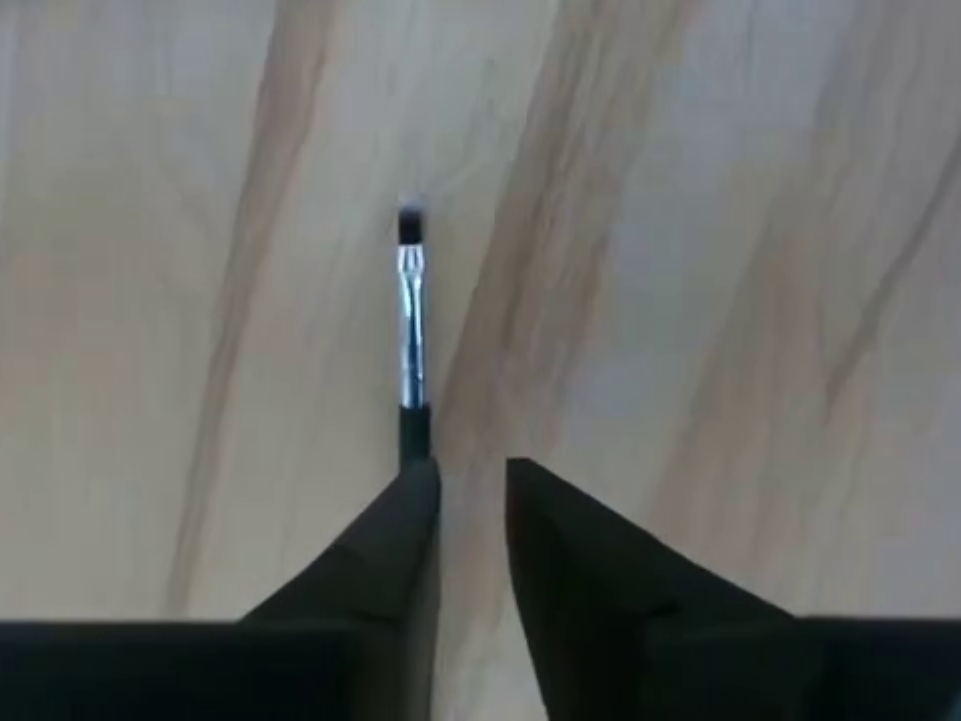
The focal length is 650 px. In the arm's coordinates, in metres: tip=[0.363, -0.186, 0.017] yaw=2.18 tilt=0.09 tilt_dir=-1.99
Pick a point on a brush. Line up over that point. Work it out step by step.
Brush: at (413, 329)
Going straight down, the gripper lands at: (458, 427)
Error right in the picture ≈ -0.009 m
Error up in the picture ≈ 0.021 m
Picture right, in the arm's axes = (cos(yaw), sin(yaw)) = (cos(2.18), sin(2.18)) = (-0.572, 0.820)
Picture up, in the arm's axes = (-sin(yaw), cos(yaw)) = (-0.820, -0.572)
Move = error right · picture right + error up · picture up = -0.009 · (-0.572, 0.820) + 0.021 · (-0.820, -0.572) = (-0.012, -0.019) m
Goal = tip + move = (0.363, -0.186) + (-0.012, -0.019) = (0.351, -0.205) m
Distance to move = √((-0.012)² + (-0.019)²) = 0.022 m
Already lined up (within 0.02 m)? 0.022 ≥ 0.02, so no
